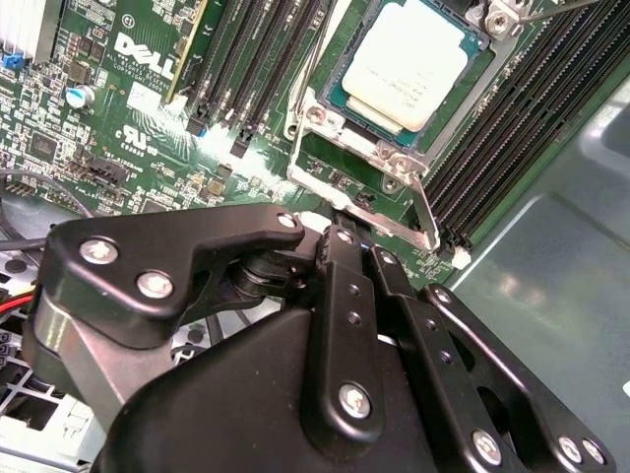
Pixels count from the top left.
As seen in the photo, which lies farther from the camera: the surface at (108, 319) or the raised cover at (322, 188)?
the raised cover at (322, 188)
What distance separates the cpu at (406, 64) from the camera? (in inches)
roughly 6.4 in
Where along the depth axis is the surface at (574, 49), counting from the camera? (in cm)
roughly 16.7 cm
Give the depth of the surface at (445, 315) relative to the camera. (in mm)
roughly 111 mm
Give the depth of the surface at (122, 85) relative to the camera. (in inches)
roughly 6.8 in
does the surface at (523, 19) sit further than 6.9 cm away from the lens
yes
